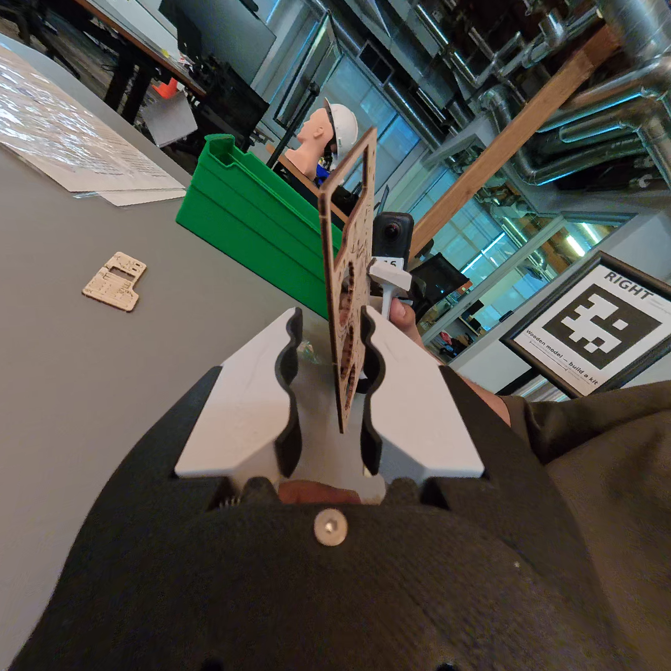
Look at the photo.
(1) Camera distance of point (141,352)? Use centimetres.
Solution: 18.3
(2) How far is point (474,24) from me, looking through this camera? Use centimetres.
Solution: 320.0
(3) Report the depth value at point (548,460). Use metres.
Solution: 0.350
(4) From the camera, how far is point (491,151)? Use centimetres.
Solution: 235.7
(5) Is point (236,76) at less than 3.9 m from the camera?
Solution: Yes.
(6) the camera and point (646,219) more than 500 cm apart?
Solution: No.
